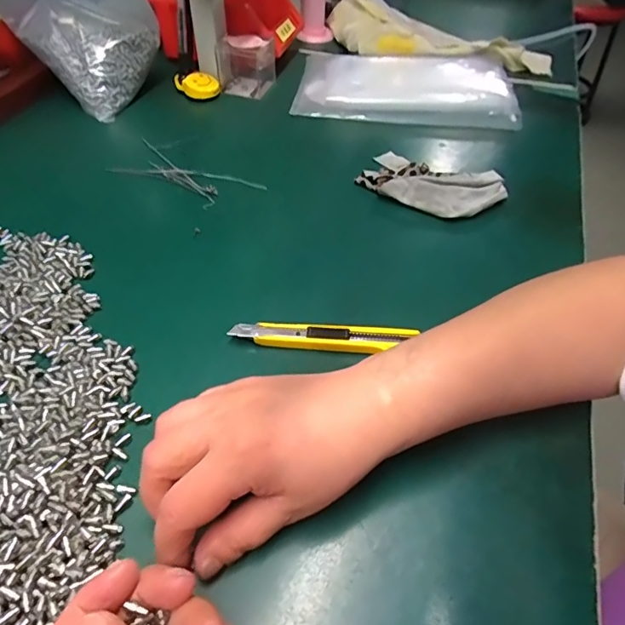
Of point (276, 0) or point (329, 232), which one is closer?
point (329, 232)

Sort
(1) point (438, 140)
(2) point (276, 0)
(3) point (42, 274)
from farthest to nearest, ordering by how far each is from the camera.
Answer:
(2) point (276, 0), (1) point (438, 140), (3) point (42, 274)

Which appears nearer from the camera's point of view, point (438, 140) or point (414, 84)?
point (438, 140)

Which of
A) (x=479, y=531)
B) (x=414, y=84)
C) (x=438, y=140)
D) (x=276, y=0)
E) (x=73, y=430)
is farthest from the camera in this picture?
(x=276, y=0)

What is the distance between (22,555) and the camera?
237mm

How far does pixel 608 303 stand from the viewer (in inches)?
11.02

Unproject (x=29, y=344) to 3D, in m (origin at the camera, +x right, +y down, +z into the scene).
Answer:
(-0.194, 0.022, 0.330)

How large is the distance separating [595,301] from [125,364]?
29.5cm

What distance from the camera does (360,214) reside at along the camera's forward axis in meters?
0.557

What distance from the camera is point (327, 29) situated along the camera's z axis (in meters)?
0.766

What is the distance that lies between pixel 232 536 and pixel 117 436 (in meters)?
0.103

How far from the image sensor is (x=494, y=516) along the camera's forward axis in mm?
260

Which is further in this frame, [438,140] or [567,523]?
[438,140]

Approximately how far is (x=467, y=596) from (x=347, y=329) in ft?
0.549

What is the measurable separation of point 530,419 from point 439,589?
0.113m

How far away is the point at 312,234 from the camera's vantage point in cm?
61.2

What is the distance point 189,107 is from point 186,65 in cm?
4.8

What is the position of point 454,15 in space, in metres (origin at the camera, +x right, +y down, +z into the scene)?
(0.322, -0.675, 1.099)

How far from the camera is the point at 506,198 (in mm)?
454

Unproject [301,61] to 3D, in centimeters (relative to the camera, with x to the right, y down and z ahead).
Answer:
(-1.6, -35.7, 68.8)

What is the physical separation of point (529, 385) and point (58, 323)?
0.310 metres

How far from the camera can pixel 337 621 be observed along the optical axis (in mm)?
226

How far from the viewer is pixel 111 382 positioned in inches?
12.26
